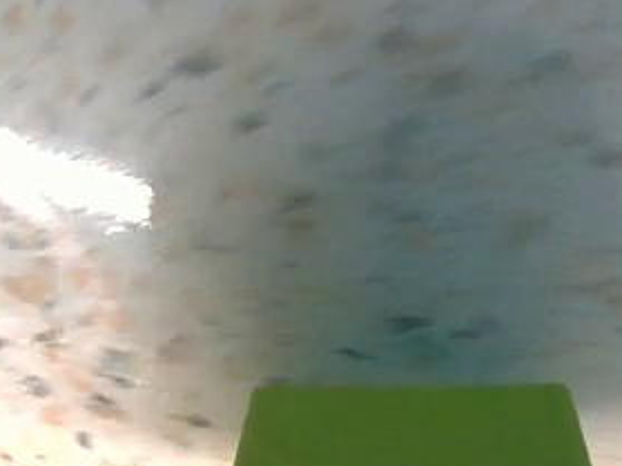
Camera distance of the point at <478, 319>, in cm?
10.1 centimeters
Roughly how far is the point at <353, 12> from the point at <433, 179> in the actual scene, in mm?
20 millimeters
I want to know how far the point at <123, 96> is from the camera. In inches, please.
3.7 inches
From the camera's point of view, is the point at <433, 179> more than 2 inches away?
Yep
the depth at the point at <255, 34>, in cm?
8.9 centimeters
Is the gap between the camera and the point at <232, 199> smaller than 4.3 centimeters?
Nope
